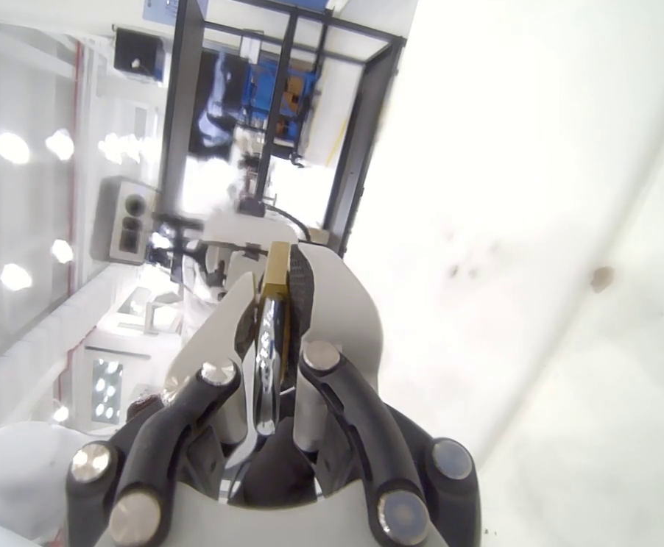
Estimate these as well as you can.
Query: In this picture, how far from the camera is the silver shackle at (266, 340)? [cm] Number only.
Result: 11.1
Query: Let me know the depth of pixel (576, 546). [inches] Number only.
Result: 7.2
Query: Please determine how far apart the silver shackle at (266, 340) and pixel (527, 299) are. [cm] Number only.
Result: 20.3
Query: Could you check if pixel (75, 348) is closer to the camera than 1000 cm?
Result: yes
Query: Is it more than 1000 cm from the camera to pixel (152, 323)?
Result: no
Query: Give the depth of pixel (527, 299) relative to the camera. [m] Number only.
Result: 0.250
